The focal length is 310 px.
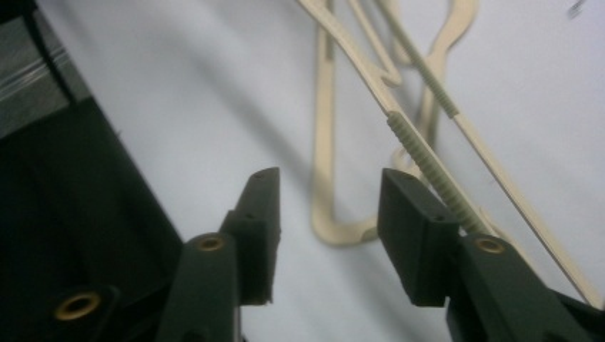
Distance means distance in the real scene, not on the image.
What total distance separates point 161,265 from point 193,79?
0.461 ft

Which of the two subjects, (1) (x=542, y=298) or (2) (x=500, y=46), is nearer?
(1) (x=542, y=298)

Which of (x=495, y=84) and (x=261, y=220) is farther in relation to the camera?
(x=495, y=84)

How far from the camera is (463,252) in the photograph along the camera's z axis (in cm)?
6.8

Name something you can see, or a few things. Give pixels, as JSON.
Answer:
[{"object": "ribbed hanger bar", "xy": [428, 164]}]

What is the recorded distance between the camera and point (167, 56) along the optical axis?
25.5 centimetres

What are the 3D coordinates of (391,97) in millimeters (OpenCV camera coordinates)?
(62, -50, 213)

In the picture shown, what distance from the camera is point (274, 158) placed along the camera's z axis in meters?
0.21

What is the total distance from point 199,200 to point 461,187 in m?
0.17

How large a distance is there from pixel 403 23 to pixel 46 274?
32.0 centimetres

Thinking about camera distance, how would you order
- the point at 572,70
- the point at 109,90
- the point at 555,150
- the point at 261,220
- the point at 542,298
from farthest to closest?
the point at 109,90 → the point at 572,70 → the point at 555,150 → the point at 261,220 → the point at 542,298

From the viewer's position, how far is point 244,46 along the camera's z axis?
25.1 centimetres

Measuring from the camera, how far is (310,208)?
0.19 m

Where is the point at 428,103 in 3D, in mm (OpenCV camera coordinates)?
(87, -47, 213)

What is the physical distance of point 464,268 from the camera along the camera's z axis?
0.07 metres

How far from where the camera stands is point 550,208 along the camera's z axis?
0.18m

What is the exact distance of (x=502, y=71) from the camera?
0.22 m

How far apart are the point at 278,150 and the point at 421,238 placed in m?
0.15
